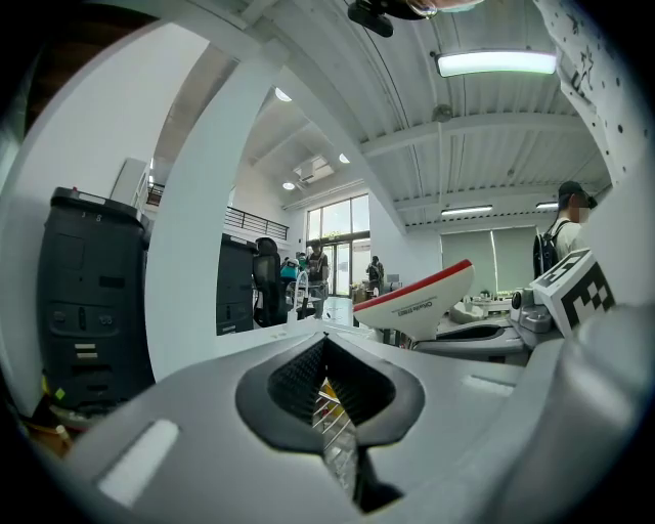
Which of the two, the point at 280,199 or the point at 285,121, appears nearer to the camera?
the point at 285,121

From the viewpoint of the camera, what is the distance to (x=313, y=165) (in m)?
5.253

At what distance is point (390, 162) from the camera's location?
6.890ft

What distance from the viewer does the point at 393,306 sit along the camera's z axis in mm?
161

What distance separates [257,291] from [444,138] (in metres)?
2.881

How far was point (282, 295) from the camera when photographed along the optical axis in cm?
131.2

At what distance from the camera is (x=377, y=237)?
527.1cm

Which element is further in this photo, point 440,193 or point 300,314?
point 440,193

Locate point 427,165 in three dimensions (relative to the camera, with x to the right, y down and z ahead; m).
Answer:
(1.608, -1.508, 2.004)

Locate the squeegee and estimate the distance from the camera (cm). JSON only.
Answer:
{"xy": [420, 302], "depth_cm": 14.7}

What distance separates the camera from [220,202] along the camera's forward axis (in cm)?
42.7

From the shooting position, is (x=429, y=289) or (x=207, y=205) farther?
(x=207, y=205)

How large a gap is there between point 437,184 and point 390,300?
3397 mm

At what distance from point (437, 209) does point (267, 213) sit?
6478 millimetres

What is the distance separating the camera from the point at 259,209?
247.04 inches

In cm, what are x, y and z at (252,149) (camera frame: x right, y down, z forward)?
(-280.4, -410.9, 477.6)

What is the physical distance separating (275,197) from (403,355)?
8.024 metres

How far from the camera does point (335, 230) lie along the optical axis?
6.481 meters
